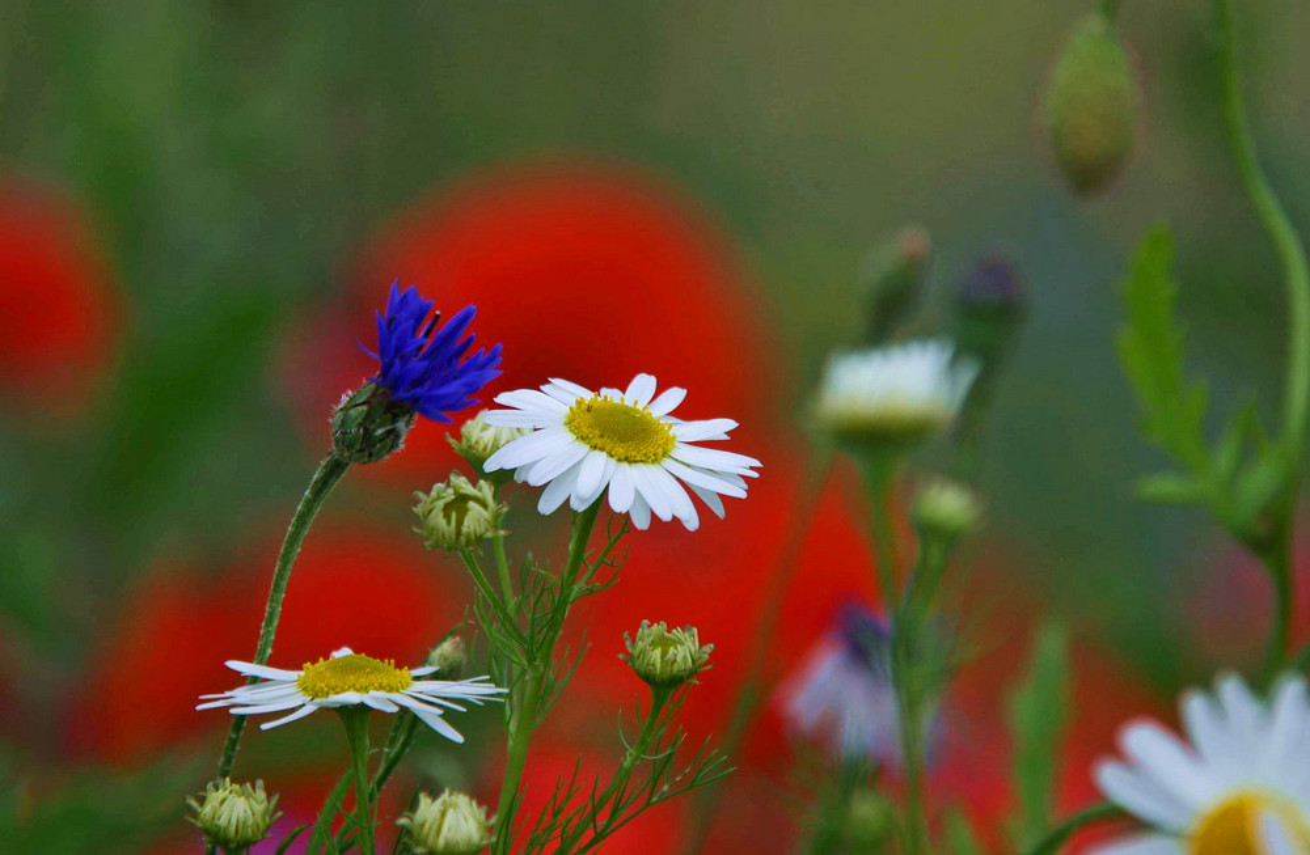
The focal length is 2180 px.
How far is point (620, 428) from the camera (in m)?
0.24
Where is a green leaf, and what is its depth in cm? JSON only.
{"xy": [1162, 355], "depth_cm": 31.6}
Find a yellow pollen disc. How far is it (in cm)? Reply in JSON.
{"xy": [351, 676], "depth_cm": 22.8}
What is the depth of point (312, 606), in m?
0.46
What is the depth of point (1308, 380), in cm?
31.3
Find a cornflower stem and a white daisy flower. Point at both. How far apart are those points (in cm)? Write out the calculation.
Cornflower stem: at (280, 582), depth ≈ 22.9 cm
White daisy flower: at (351, 689), depth ≈ 22.6 cm
Offset across the image ≈ 1.3 cm
Depth offset = 22.9 - 22.6 = 0.3 cm
Total distance = sqrt(offset across the image^2 + depth offset^2) = sqrt(1.3^2 + 0.3^2) = 1.3 cm
